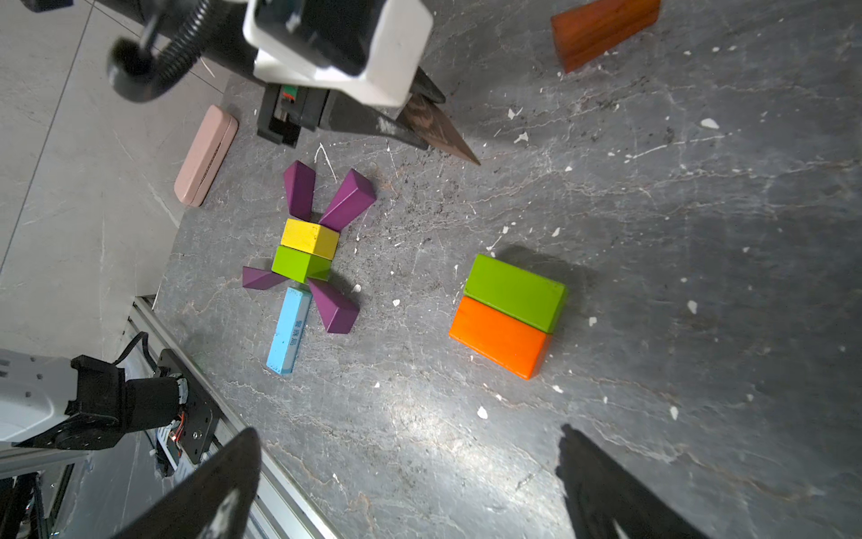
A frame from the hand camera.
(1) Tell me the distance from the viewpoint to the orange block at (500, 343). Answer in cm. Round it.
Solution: 20 centimetres.
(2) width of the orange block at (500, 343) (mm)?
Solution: 30 millimetres.
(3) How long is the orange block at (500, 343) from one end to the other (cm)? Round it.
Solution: 6 centimetres.
